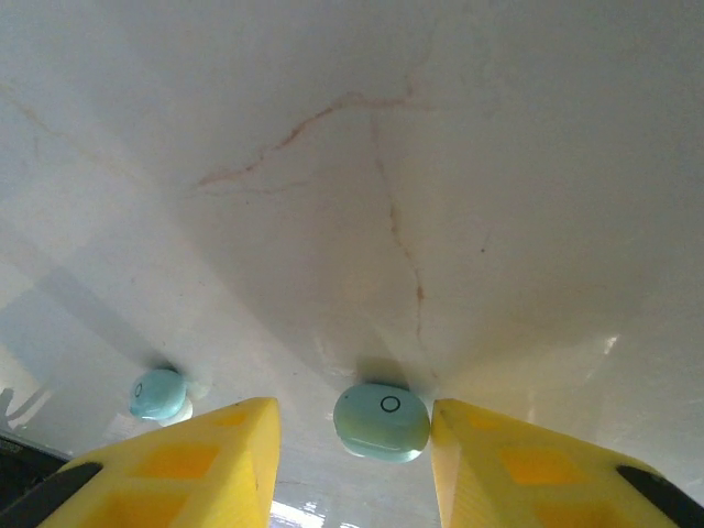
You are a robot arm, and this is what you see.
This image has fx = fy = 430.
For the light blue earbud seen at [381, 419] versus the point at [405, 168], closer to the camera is the point at [405, 168].
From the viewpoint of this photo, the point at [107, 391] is 17.7 centimeters away.
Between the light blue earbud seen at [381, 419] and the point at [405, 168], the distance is 5.6 centimeters.
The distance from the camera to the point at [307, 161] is 6.6 centimeters.
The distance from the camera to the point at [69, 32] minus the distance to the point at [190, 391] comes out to -7.6 centimeters.
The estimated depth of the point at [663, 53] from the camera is 4.2 centimeters.
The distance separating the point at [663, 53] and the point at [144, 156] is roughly 7.8 centimeters.
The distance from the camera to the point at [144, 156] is 7.9 centimeters.
